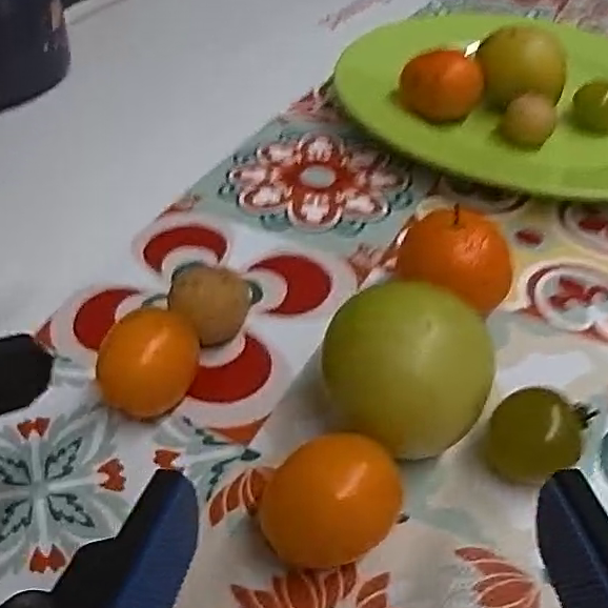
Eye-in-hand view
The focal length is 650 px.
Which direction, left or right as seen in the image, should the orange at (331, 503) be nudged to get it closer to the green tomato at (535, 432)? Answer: Right.
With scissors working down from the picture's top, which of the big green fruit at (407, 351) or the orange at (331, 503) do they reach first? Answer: The big green fruit.
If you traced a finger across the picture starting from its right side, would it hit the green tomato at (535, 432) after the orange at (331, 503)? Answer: No.
